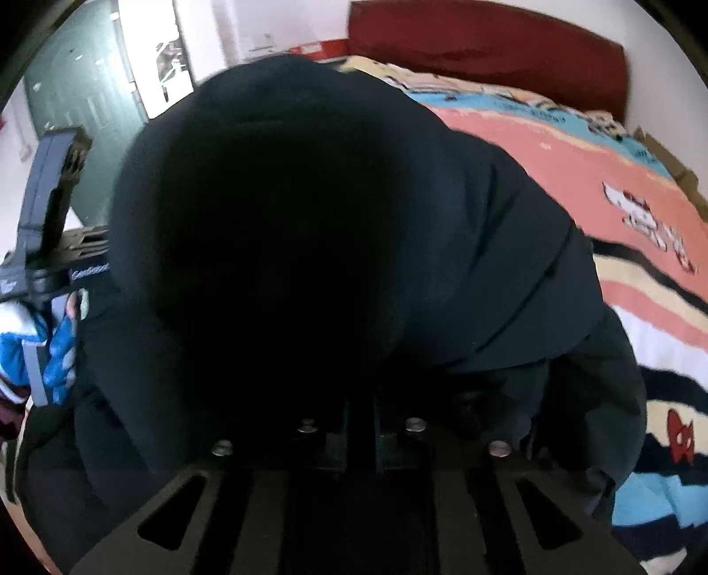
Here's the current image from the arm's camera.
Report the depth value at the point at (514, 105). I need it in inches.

Around 26.0 inches.

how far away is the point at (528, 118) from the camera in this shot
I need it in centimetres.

Around 57.8 centimetres.

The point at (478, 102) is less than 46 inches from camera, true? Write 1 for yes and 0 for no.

1

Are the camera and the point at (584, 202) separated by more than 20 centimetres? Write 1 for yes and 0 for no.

1

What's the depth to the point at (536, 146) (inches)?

Around 17.4 inches.

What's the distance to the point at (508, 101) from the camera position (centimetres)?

Around 69.5 centimetres.

